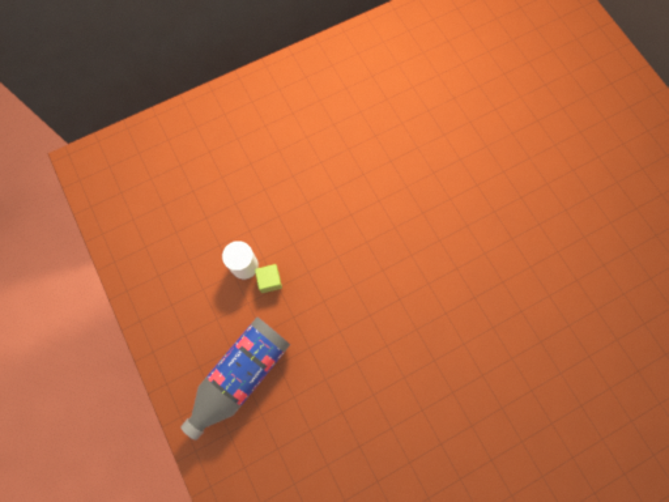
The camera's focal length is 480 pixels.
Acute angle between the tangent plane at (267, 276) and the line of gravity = 90 degrees
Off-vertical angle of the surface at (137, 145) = 90 degrees
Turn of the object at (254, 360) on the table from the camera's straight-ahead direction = 37 degrees
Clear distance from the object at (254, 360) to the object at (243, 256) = 7.0 cm
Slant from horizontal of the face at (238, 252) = 0 degrees
